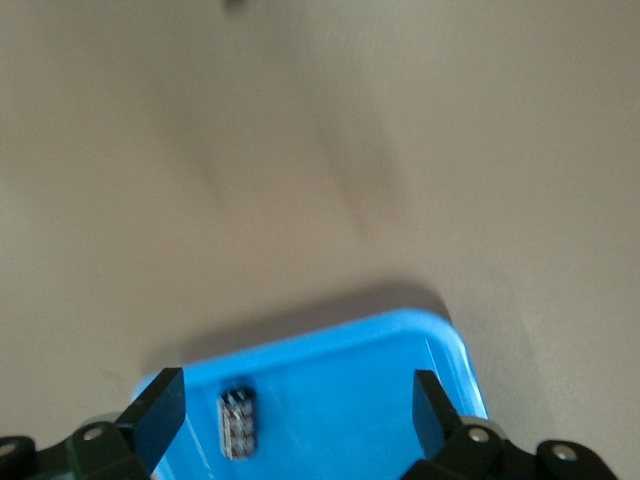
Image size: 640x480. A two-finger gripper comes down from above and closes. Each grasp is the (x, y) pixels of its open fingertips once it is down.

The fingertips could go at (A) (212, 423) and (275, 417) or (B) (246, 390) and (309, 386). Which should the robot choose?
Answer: A

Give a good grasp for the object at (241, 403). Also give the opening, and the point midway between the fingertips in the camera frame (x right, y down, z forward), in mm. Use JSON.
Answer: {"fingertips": [[215, 418], [270, 418]], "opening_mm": 49, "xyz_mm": [-66, 143, 316]}

